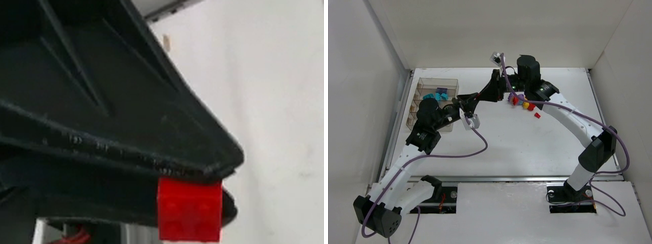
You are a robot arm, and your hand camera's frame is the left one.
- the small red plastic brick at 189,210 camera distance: 0.133 m.
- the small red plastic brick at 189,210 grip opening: 0.016 m.
